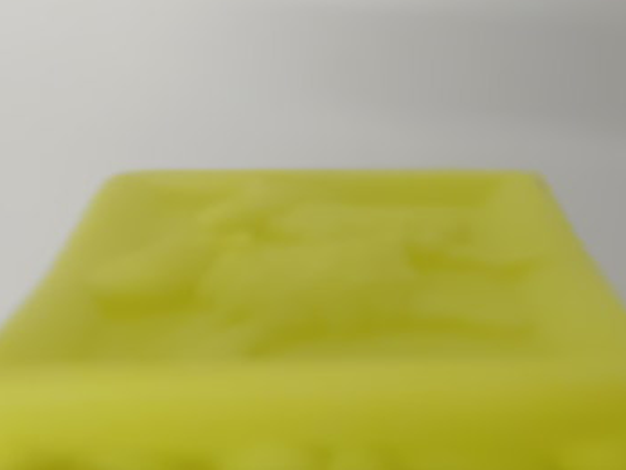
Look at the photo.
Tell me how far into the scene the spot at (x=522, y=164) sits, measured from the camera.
37.2cm
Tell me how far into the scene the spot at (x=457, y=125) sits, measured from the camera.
36.7cm
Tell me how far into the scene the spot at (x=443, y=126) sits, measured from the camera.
36.7cm
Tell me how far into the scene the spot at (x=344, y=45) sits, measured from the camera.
35.6cm
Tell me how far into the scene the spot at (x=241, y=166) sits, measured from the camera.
37.3cm
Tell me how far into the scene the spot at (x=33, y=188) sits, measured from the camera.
38.0cm
